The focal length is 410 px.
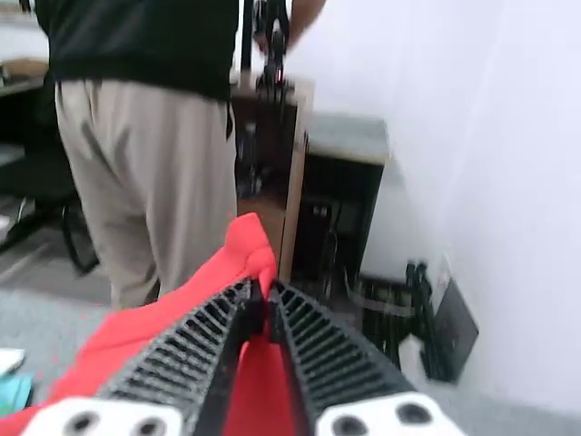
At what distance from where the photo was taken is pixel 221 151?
28.30 inches

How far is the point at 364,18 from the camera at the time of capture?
120.4 centimetres

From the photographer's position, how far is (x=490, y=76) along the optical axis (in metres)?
1.090

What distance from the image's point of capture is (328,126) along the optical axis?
130.0cm

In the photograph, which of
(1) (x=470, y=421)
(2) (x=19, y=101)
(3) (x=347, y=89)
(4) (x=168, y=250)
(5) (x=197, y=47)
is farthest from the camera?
(2) (x=19, y=101)

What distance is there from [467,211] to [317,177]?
437 millimetres

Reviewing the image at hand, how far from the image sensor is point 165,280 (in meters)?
0.799

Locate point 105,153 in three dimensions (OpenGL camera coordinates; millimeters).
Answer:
(-289, 96, -666)

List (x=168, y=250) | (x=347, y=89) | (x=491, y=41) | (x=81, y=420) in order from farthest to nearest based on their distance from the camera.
(x=347, y=89), (x=491, y=41), (x=168, y=250), (x=81, y=420)

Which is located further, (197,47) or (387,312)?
(387,312)

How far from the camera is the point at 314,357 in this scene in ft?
0.306

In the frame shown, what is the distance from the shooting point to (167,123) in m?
0.639

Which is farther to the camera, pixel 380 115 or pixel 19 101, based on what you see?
pixel 19 101

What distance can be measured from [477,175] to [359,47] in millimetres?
509

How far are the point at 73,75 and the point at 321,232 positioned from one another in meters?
0.895

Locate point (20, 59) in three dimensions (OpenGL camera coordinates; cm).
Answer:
(-105.8, 61.3, -164.9)

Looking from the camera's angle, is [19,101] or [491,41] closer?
[491,41]

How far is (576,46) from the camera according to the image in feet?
2.512

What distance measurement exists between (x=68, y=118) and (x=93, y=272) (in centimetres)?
97.4

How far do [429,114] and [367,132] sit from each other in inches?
7.50

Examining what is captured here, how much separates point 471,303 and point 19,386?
98.4 cm

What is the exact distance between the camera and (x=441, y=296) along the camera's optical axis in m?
1.246

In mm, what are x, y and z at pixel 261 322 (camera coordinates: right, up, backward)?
(-7, -34, -127)
